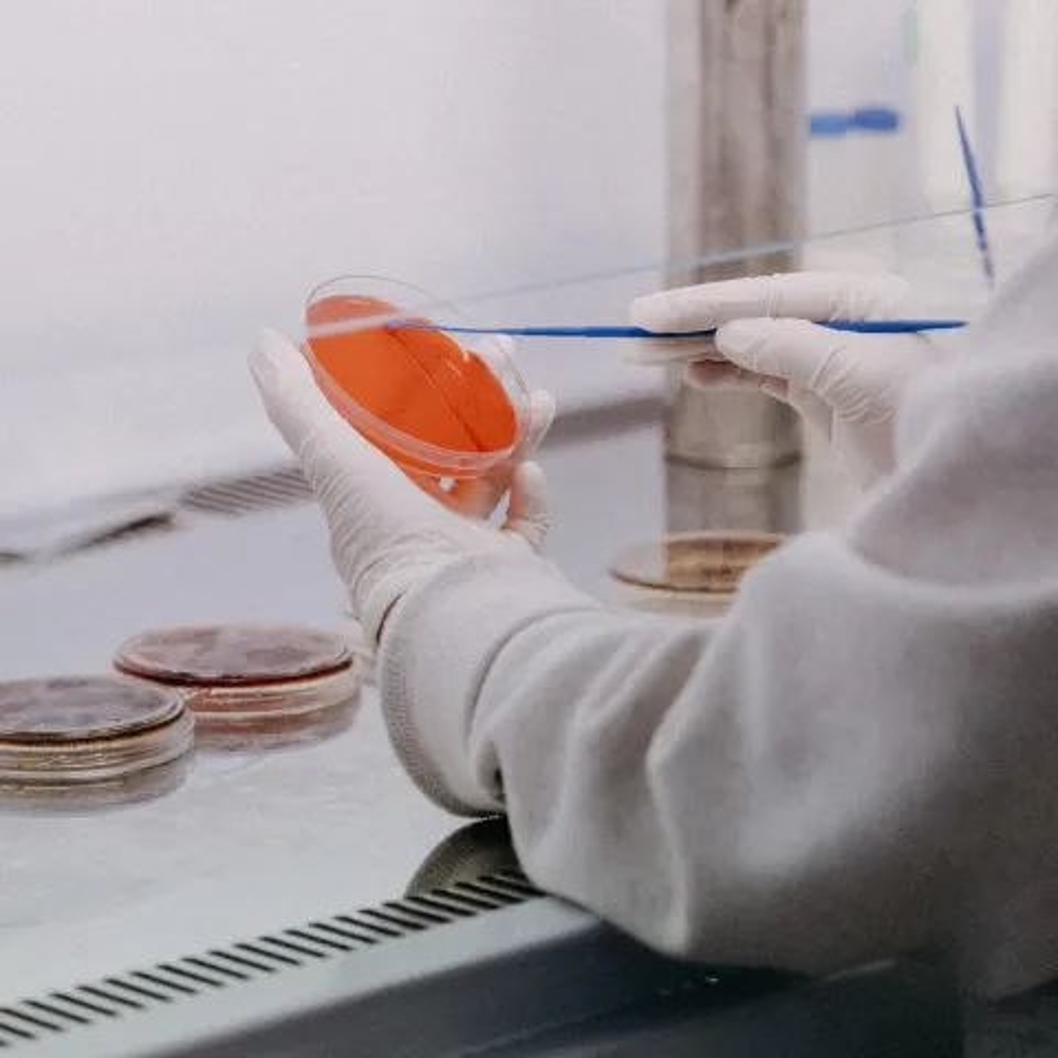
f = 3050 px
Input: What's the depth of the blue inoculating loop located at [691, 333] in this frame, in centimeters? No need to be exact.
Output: 118 cm
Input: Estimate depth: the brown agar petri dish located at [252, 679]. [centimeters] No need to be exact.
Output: 108 cm
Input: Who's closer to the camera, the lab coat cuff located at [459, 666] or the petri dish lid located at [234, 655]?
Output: the lab coat cuff
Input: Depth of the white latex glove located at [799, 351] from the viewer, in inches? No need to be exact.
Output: 46 in
